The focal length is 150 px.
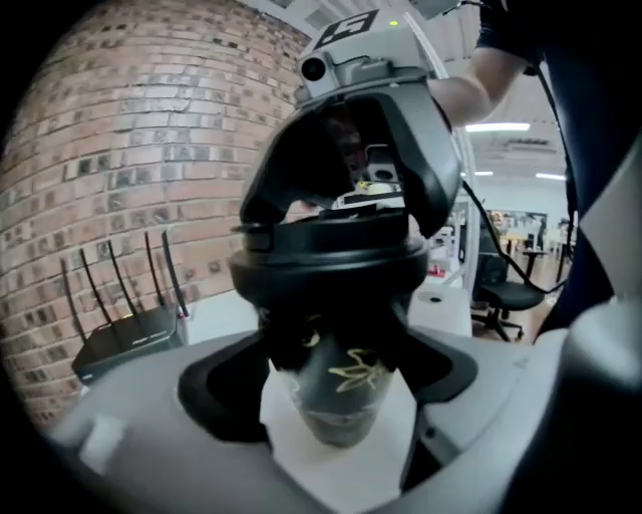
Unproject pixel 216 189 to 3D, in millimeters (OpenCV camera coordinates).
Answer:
(-335, -203, 390)

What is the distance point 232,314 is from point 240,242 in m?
0.246

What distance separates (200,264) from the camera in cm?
38.0

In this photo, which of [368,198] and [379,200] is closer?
[379,200]

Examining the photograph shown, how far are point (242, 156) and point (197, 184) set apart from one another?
0.595 feet

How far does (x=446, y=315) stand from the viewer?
9.25 inches

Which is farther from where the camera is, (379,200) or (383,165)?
(379,200)

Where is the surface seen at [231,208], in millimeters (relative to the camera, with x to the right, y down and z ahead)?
(-300, -150, 434)

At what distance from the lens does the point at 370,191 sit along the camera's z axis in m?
0.665

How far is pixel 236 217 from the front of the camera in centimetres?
44.9

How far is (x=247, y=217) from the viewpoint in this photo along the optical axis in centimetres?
7.6

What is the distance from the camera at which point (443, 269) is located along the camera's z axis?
0.806m

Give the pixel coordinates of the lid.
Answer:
[330,265]

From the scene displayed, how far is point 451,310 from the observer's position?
0.245 m

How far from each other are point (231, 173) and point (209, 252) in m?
0.265

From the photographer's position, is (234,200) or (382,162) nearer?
(382,162)

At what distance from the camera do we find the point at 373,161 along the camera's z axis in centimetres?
11.1
